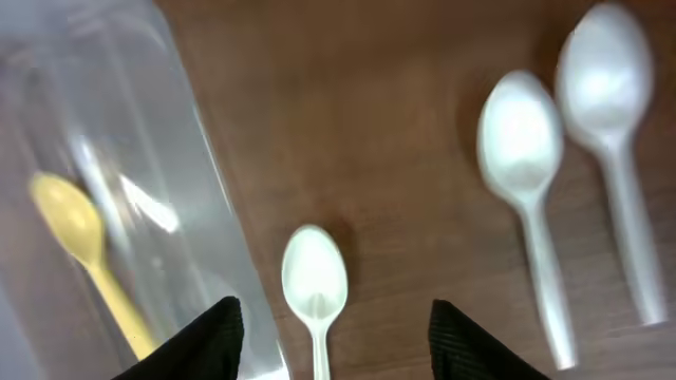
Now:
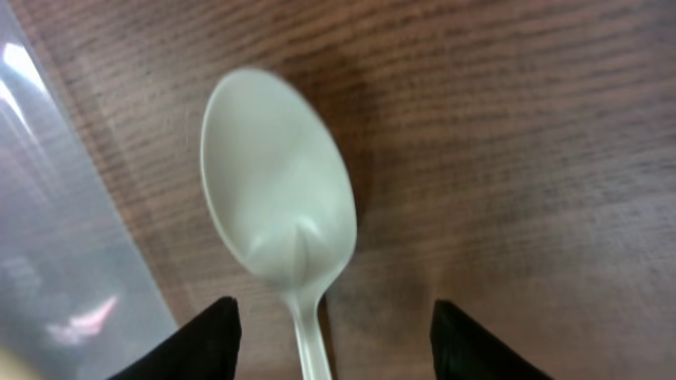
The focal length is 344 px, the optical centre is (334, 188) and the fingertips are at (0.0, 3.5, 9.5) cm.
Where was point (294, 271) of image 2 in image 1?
[316, 312]
